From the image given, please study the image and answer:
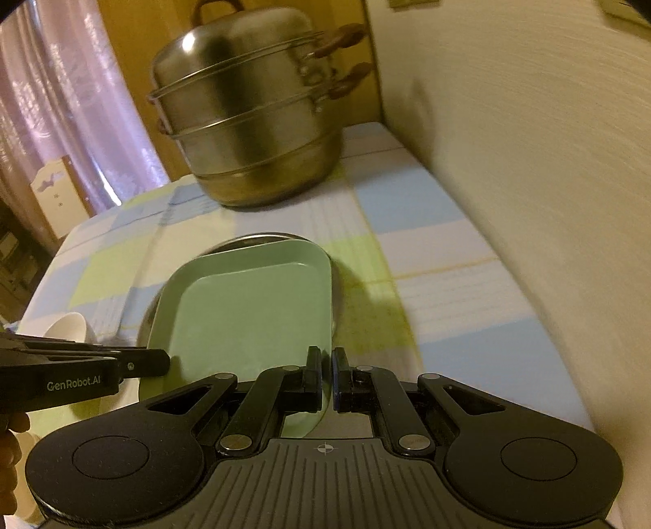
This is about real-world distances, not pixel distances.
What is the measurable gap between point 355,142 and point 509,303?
418 millimetres

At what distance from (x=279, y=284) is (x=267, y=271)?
0.017 metres

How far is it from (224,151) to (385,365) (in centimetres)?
32.5

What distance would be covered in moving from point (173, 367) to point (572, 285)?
300 mm

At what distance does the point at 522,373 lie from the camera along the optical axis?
19.8cm

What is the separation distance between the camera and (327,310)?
0.177 metres

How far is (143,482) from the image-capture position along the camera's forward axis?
0.039 m

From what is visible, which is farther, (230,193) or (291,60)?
(230,193)

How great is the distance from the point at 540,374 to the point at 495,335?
54mm

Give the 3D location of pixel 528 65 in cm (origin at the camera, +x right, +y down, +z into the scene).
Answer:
(15.4, -16.3, 14.5)

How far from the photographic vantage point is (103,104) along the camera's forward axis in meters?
1.053

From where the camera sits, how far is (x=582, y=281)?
16.6 cm

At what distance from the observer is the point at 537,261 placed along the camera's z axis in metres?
0.225

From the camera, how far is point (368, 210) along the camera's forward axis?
38.0 centimetres

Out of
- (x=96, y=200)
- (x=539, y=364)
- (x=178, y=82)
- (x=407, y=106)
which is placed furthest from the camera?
(x=96, y=200)

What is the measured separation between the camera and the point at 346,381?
0.326ft

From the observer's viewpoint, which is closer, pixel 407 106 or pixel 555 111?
pixel 555 111

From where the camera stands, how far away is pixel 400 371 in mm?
231

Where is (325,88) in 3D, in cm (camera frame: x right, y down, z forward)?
(0.2, -25.3, 34.2)

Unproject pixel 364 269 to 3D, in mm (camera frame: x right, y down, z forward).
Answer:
(42, -13, 313)

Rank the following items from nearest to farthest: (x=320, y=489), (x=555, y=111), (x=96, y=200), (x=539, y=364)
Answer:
(x=320, y=489), (x=555, y=111), (x=539, y=364), (x=96, y=200)

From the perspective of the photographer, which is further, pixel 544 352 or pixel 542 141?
pixel 544 352

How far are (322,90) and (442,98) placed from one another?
0.510 feet
